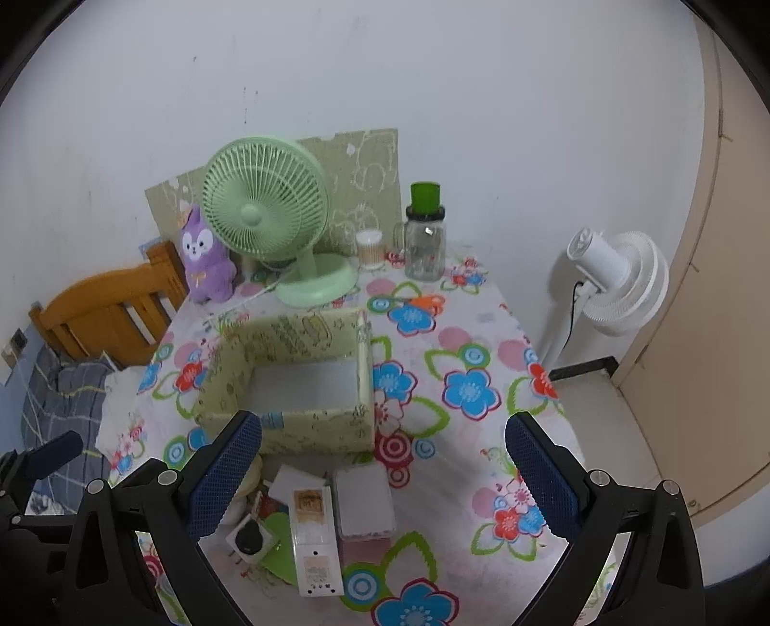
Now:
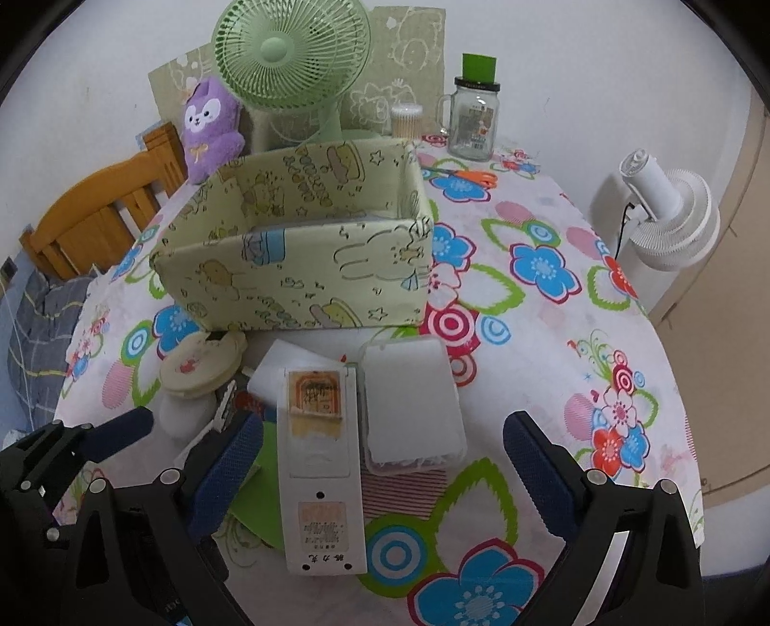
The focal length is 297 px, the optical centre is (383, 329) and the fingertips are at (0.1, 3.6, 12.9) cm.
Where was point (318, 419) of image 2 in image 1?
[312, 514]
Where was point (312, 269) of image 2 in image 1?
[300, 431]
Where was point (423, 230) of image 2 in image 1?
[361, 413]
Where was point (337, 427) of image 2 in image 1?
[322, 518]
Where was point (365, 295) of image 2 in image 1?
[334, 441]
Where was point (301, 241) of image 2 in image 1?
[291, 420]
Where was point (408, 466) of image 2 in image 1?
[365, 536]
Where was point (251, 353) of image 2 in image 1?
[267, 469]
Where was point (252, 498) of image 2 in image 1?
[276, 555]
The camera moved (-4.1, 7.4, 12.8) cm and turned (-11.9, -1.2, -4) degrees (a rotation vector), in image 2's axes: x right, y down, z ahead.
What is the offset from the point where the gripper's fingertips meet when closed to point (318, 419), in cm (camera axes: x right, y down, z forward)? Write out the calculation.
Same point in image 1: (312, 514)
Lens distortion: too large to triangulate
Depth by eye ≈ 14.9 cm
Right of the camera ≈ -3.4 cm
Down from the camera ≈ 4.7 cm
Offset = (right, down, depth) − fingertips = (-3.4, 4.7, 14.9) − (0.1, 3.6, 12.9) = (-3.5, 1.1, 2.0) cm
Is that point where the fingertips would close? no
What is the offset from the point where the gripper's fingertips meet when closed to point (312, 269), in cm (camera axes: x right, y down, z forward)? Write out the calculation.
Same point in image 1: (300, 431)
Lens distortion: too large to triangulate
Depth by eye ≈ 17.3 cm
Right of the camera = (x − centre x) × depth ÷ focal length = (312 − 383) × 17.3 ÷ 297 = -4.1 cm
Down from the camera = (y − centre y) × depth ÷ focal length = (269 − 329) × 17.3 ÷ 297 = -3.5 cm
Offset = (right, down, depth) − fingertips = (-4.1, -3.5, 17.3) − (0.1, 3.6, 12.9) = (-4.2, -7.1, 4.4) cm
Is that point where the fingertips would close? no
